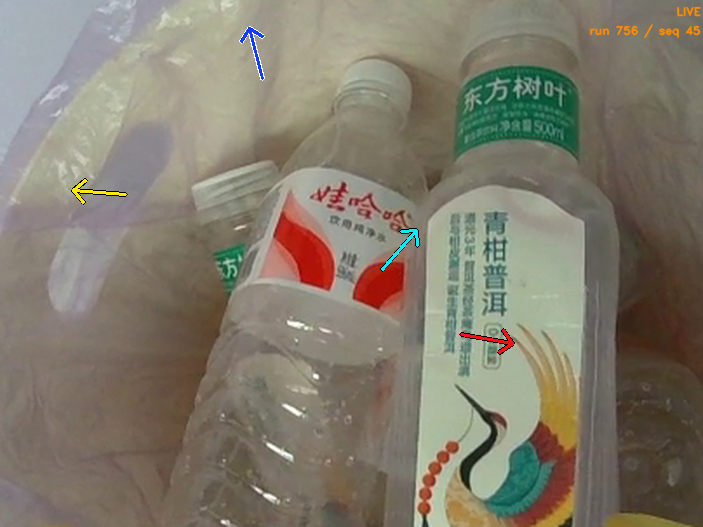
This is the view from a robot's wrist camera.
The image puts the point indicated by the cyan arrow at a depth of 8.2 inches.
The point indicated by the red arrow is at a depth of 7.2 inches.
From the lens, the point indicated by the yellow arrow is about 9.7 inches away.
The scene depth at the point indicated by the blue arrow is 9.7 inches.
